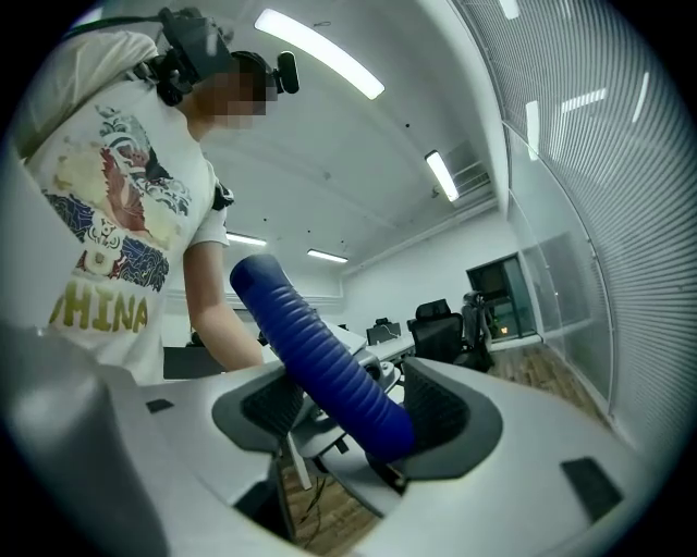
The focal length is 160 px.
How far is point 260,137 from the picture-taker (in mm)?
1805

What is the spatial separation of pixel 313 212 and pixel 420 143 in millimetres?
2609

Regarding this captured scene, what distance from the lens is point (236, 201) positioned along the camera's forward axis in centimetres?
274.1

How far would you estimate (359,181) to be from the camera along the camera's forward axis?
116.81 inches

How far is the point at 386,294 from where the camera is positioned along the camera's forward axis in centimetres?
481.9

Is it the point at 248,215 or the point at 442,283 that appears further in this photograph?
the point at 442,283

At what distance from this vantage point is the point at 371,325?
5.08 metres

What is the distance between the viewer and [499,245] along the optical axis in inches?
112.52

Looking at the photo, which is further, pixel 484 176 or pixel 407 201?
pixel 407 201

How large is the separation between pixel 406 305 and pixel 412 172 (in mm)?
3251

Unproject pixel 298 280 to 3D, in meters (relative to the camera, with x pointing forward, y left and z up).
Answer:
(5.059, 1.664, -0.031)

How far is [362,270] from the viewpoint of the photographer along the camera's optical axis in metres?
5.52

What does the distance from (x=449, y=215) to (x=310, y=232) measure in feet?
11.32

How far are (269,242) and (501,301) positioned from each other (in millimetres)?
5925

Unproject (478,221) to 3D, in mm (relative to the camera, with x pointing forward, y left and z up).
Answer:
(3159, -2968, 1353)

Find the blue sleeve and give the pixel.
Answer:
[327, 369]

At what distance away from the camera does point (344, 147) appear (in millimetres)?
2276

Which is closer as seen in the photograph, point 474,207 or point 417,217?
point 474,207
